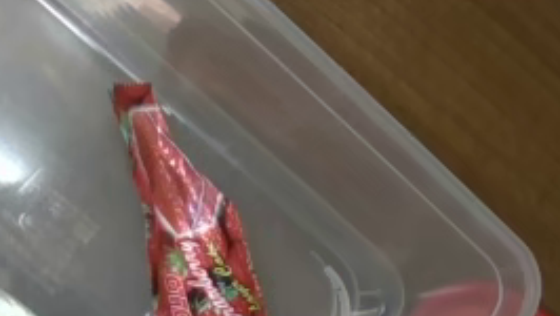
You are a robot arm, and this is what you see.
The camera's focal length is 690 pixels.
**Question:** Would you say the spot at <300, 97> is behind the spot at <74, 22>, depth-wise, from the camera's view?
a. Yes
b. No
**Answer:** b

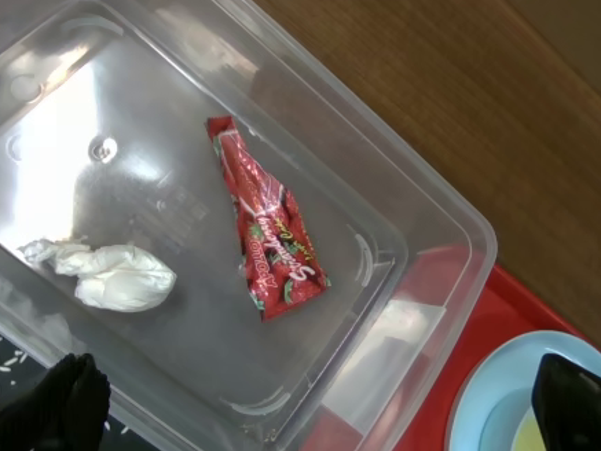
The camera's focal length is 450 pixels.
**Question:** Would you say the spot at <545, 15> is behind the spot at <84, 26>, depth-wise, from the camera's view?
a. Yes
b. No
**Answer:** a

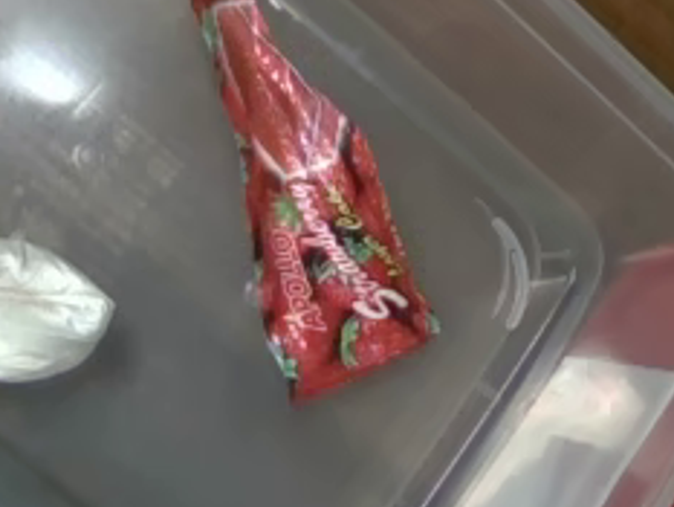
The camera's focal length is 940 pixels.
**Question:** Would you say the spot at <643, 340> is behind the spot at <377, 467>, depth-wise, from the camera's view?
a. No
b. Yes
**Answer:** a

